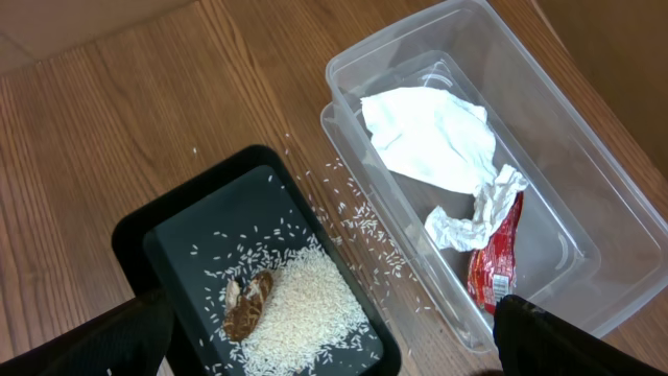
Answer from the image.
Need to know the nearer one: pixel (649,206) or pixel (164,189).
Answer: Pixel (649,206)
Estimate the real-world distance between pixel (651,328) and pixel (613,194).
Answer: 6.7 inches
What is the distance between the camera and pixel (61,297)?
Answer: 14.0 inches
Depth to pixel (446,72), please.
Answer: 17.1 inches
Pixel (572,80) closer than 12 inches to the lens? Return a boolean.
Answer: False
Say the depth of pixel (613,194).
Answer: 13.0 inches
